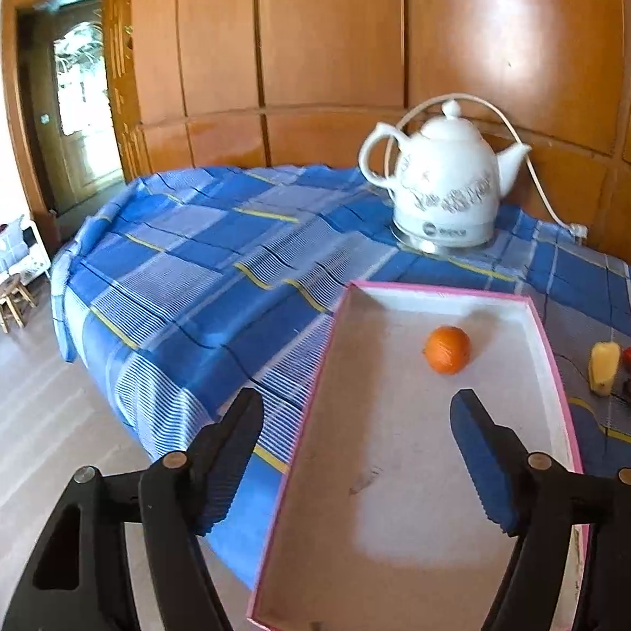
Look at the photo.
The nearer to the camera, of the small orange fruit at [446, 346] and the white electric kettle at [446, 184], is the small orange fruit.
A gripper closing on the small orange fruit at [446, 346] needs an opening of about 4 cm.
